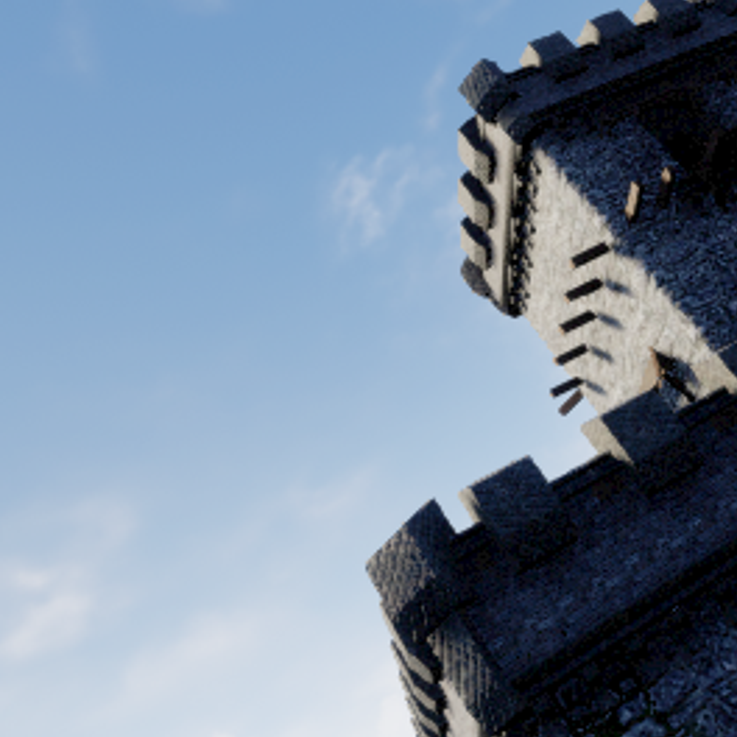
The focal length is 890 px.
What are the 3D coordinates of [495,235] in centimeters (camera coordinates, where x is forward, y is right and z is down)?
(3482, 525, -525)

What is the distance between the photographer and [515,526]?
53.4ft

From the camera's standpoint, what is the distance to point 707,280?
2553cm

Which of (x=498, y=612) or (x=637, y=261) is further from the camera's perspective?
(x=637, y=261)

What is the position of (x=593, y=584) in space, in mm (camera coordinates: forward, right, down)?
(16017, 4236, 3989)

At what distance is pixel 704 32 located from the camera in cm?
3080

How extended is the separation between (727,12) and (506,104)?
9.76m

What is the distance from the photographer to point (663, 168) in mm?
28068

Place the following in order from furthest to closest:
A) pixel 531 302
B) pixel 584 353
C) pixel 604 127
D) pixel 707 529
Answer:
pixel 531 302, pixel 584 353, pixel 604 127, pixel 707 529

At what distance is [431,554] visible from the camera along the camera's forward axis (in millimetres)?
16276

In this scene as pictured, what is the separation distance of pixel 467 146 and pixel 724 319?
11943 millimetres

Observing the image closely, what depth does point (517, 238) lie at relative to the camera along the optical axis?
3318 cm

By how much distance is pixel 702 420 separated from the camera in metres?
17.5

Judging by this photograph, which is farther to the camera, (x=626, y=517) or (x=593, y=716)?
(x=626, y=517)

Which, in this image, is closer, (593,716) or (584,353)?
(593,716)

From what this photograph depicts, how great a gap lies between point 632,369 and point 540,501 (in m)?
14.7

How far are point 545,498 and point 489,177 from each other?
1835 cm

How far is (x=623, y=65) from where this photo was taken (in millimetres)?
30147

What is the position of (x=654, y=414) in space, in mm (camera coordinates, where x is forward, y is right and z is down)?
(17158, 5814, 918)

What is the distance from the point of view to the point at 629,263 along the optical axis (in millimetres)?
26674

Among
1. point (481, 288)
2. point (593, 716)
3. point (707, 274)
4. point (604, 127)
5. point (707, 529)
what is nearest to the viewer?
point (593, 716)

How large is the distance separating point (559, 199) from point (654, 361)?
6488 mm

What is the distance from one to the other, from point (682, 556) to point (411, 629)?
205 inches
